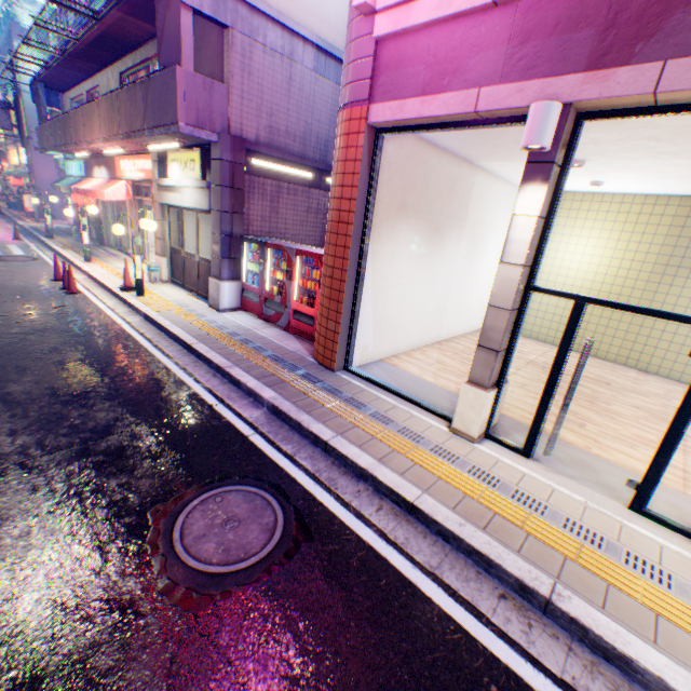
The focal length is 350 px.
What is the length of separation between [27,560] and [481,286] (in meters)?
11.0

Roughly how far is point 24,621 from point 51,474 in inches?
66.0

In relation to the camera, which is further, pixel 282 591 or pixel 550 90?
pixel 550 90

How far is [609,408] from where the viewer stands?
6.82 m

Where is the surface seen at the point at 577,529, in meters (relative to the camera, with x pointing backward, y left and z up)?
(-3.71, -2.49, -1.98)

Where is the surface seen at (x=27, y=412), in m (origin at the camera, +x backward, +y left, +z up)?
(-4.73, 4.36, -0.92)

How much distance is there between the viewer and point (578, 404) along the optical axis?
6.82m

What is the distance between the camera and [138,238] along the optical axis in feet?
31.4

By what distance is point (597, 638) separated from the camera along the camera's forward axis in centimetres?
272

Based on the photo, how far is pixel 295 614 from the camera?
2.76 metres

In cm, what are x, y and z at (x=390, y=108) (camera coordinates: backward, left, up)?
(-507, -66, 348)

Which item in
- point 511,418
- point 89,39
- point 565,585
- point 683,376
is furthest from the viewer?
point 89,39

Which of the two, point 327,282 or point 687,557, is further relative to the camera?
point 327,282

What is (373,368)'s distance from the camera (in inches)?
283

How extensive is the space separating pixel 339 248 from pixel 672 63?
436cm

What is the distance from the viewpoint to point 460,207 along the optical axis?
8.27 meters

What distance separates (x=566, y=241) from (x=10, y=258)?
20016mm

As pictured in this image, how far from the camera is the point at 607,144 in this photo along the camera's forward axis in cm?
529

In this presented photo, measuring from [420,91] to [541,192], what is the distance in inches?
88.2

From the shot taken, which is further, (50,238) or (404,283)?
(50,238)

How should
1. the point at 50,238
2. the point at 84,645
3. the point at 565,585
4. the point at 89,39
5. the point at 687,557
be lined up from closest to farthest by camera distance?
the point at 84,645 < the point at 565,585 < the point at 687,557 < the point at 89,39 < the point at 50,238

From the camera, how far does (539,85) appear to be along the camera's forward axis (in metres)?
3.80

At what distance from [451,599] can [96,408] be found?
5.14 metres
